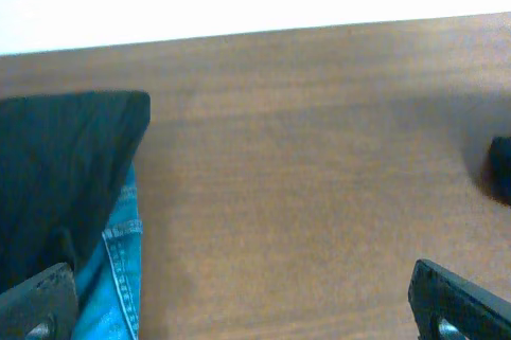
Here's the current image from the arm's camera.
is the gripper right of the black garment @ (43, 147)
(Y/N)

Y.

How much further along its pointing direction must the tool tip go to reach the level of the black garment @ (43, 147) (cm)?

Around 20.8 centimetres forward.

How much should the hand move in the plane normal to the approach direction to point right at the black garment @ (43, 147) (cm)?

Move 18.1 centimetres left and 5.4 centimetres down.

